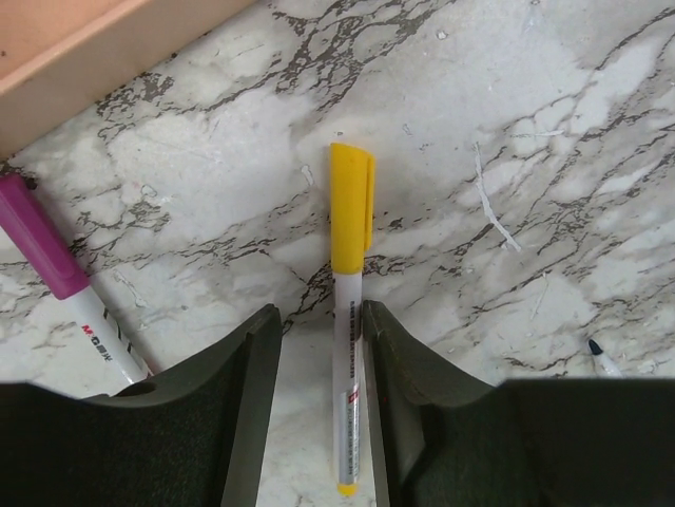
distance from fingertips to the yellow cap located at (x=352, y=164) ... 5 cm
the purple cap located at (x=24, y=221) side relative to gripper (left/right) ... Left
